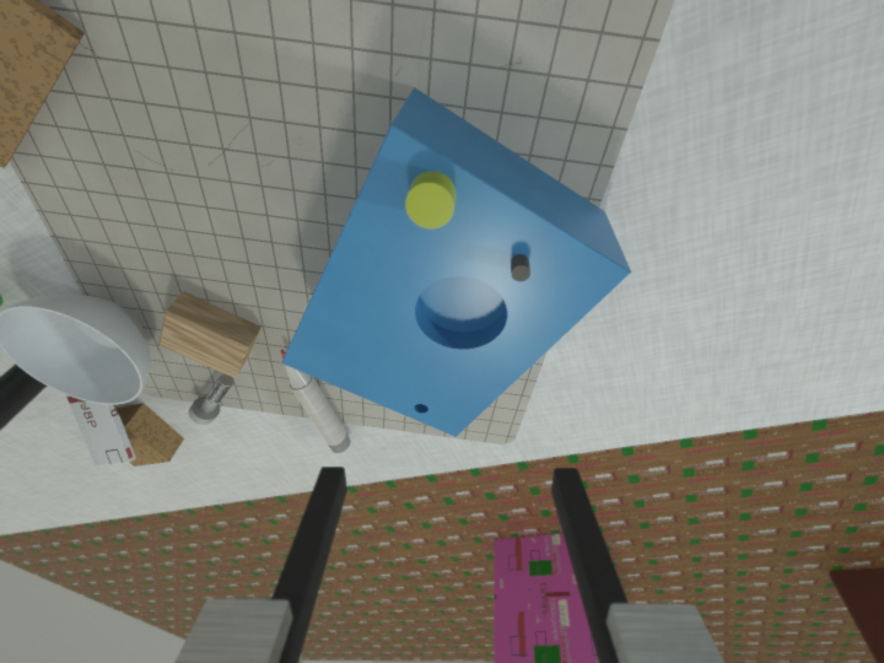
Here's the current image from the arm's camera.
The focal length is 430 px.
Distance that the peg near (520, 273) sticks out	0.010 m
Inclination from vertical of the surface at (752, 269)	90 deg
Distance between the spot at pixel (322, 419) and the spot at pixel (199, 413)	0.108 m
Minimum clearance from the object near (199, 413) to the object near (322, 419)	0.048 m
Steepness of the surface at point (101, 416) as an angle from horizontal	28 deg
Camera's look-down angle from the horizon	49 deg
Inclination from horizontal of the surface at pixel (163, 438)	90 deg
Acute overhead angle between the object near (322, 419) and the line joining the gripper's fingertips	77 deg
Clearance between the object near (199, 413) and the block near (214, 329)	0.023 m
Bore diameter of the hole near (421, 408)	0.009 m
